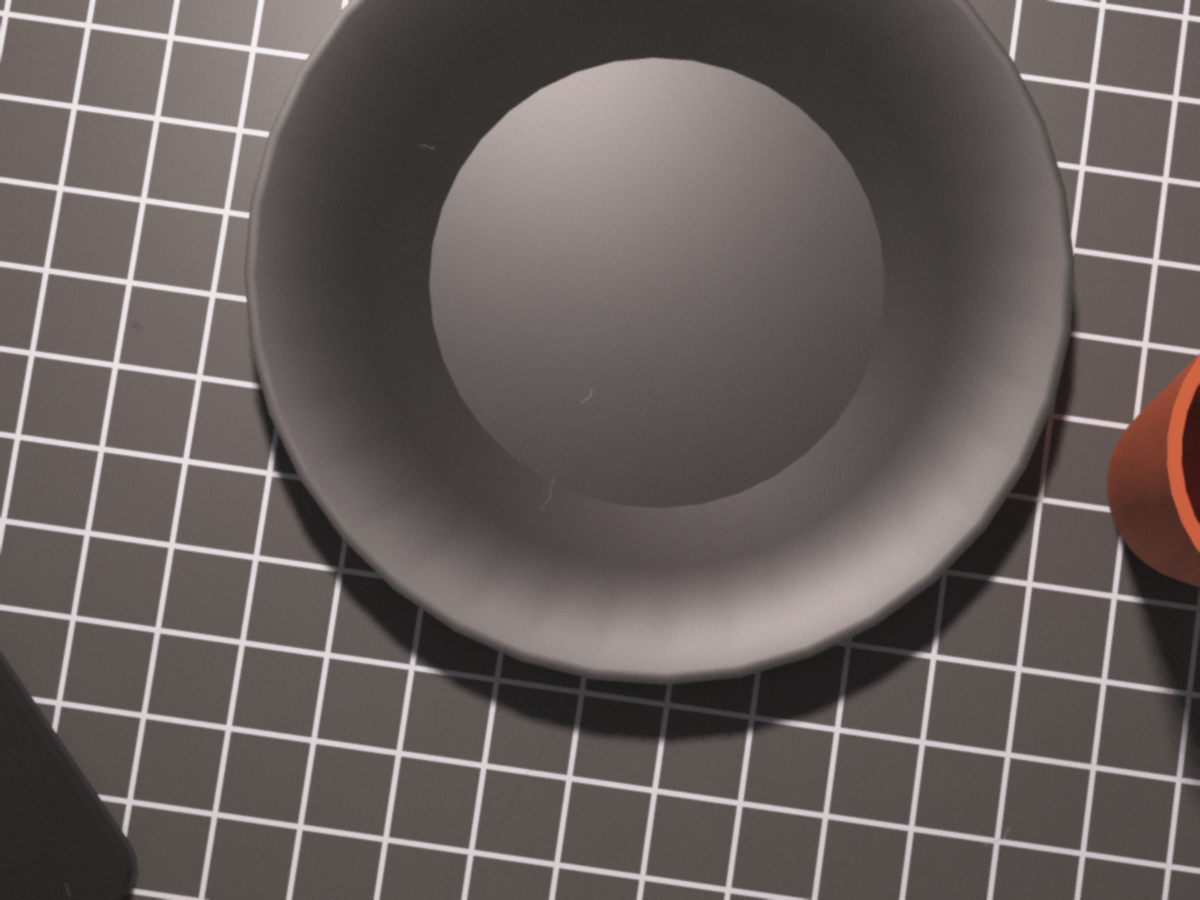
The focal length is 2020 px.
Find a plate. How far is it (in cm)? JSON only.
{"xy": [659, 314], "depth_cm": 50.9}
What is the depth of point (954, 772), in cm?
50.3
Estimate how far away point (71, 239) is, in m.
0.52
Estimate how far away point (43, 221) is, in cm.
51.5
